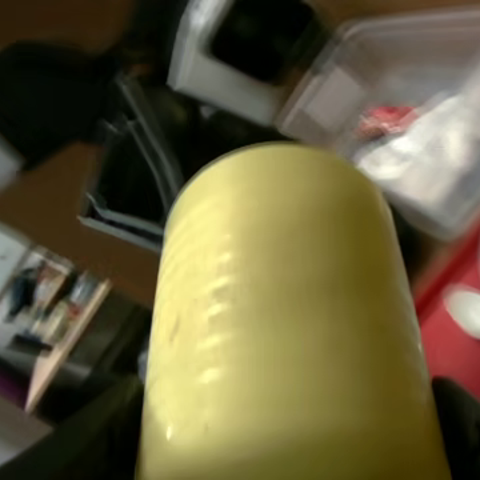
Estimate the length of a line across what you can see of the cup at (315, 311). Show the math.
Actual span ≈ 5.8 cm
Endpoints: (154, 311), (414, 311)
Span in the image = 414 - 154 = 260 px
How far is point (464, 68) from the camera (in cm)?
48.3
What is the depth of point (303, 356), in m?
0.077
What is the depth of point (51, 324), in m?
2.229
